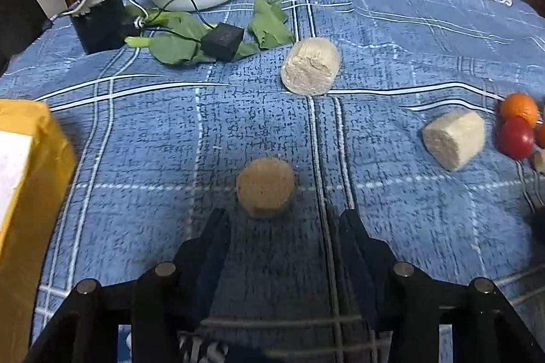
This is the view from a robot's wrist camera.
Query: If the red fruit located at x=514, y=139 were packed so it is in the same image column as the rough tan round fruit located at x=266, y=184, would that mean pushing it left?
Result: yes
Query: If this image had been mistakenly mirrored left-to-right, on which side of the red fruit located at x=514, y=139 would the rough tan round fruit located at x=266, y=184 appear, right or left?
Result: right
